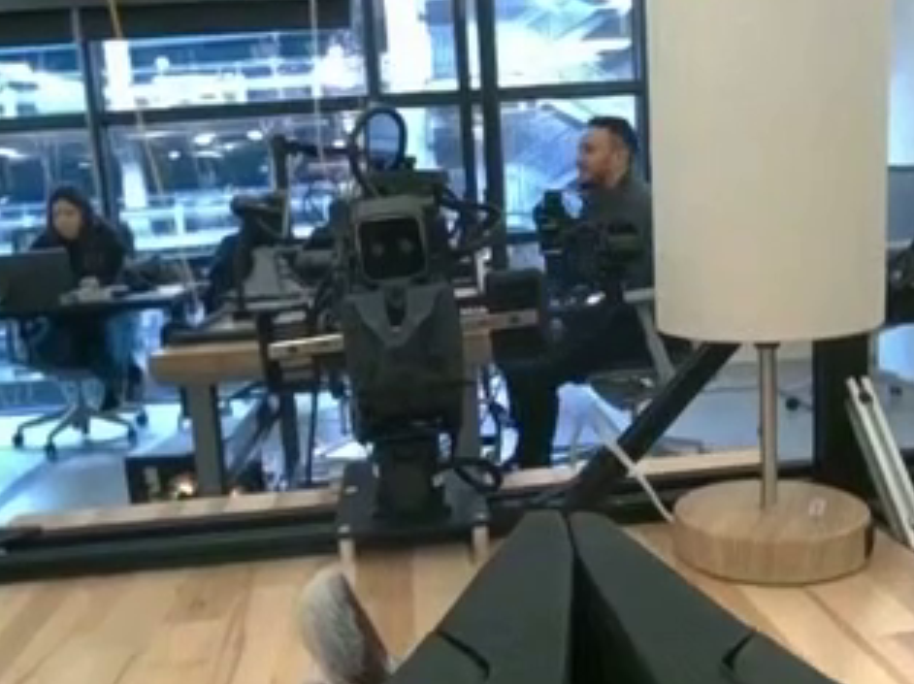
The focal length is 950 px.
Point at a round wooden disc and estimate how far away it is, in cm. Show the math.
Position in the image: (799, 542)
Edges: (673, 532), (865, 532)
Size in pixels = 865 - 673 = 192 px
Physical size: about 13.5 cm
Depth = focal length * physical size / size in pixels = 950 * 13.5 / 192 = 66.8 cm
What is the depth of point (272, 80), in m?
4.431
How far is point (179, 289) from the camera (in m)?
4.081
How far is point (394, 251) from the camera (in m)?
0.643
